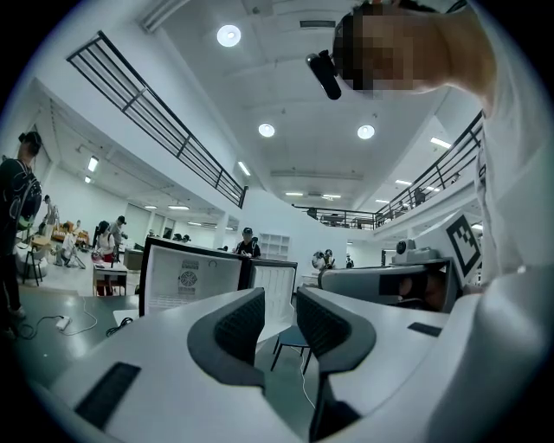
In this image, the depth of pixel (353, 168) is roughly 4.45 metres.
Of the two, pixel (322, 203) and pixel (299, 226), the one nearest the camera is pixel (299, 226).
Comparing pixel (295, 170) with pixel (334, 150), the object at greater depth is pixel (295, 170).
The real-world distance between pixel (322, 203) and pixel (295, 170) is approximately 2.09 metres.
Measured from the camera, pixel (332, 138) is 3.52 metres away.
